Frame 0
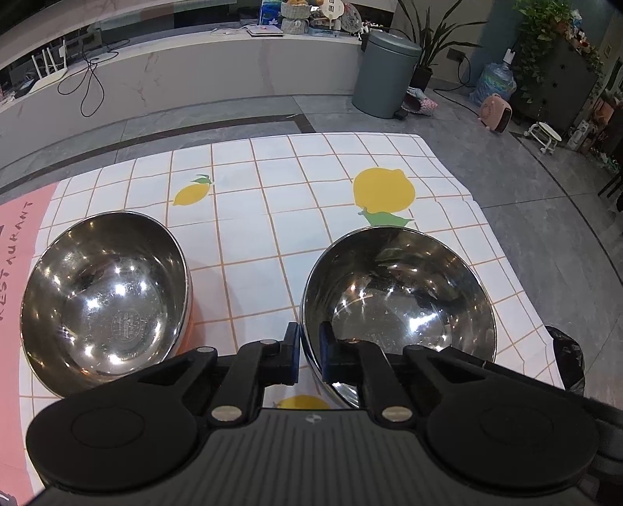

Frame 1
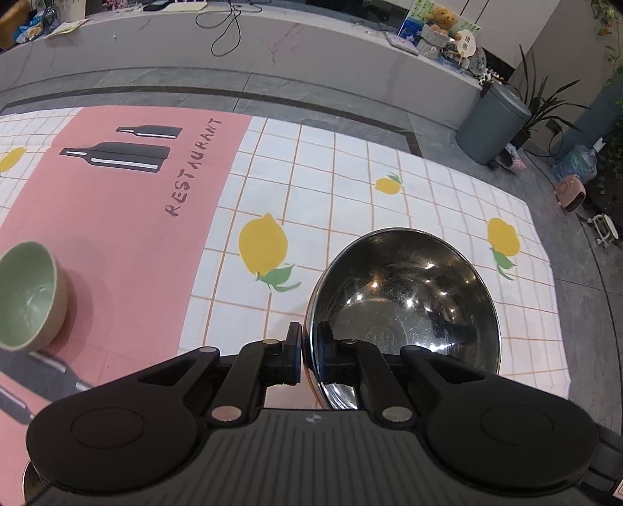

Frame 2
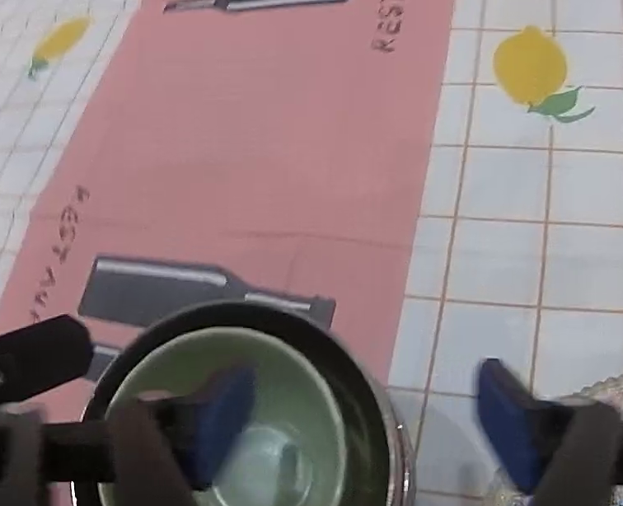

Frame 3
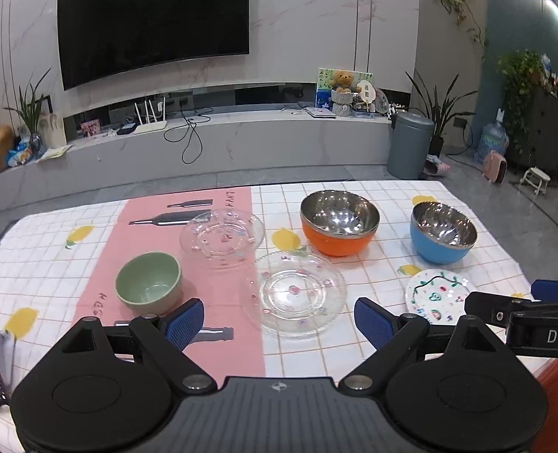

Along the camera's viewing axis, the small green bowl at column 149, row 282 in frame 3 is 0.358 m out.
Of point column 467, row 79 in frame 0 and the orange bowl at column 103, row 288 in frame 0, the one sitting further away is point column 467, row 79 in frame 0.
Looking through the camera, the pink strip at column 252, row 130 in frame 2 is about 0.397 m away.
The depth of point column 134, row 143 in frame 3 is 1.351 m.
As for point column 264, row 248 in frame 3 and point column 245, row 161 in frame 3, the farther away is point column 245, row 161 in frame 3.
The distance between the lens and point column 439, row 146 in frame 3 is 1.674 m.
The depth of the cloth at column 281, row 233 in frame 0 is 0.256 m.
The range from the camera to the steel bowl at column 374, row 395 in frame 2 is 0.198 m.
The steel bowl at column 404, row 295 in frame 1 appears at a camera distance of 0.193 m.
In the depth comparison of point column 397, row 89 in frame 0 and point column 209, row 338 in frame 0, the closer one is point column 209, row 338 in frame 0.
